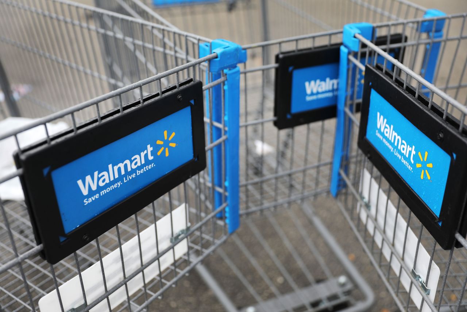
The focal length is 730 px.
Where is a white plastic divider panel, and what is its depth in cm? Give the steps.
Location: (123, 267)
Edges: (43, 310), (188, 225)
Size in pixels = √((188 - 43)² + (310 - 225)²) = 168 px
Actual size ≈ 26.7 cm
Depth = focal length × actual size / size in pixels = 730 × 26.7 / 168 = 116.0 cm
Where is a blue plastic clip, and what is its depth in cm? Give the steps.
Location: (230, 121)
Edges: (222, 38), (230, 233)
Size in pixels = √((230 - 222)² + (233 - 38)²) = 195 px
Actual size ≈ 33.0 cm
Depth = focal length × actual size / size in pixels = 730 × 33.0 / 195 = 123.5 cm
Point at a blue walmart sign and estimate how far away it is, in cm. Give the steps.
Location: (121, 168)
Edges: (58, 206), (190, 126)
Size in pixels = √((190 - 58)² + (206 - 126)²) = 154 px
Actual size ≈ 21.8 cm
Depth = focal length × actual size / size in pixels = 730 × 21.8 / 154 = 103.3 cm
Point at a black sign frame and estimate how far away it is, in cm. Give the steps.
Location: (98, 140)
Edges: (31, 220), (201, 97)
Size in pixels = √((201 - 31)² + (220 - 97)²) = 210 px
Actual size ≈ 28.8 cm
Depth = focal length × actual size / size in pixels = 730 × 28.8 / 210 = 100.1 cm
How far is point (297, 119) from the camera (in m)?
1.347
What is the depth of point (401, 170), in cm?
111.3
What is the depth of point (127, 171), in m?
1.041
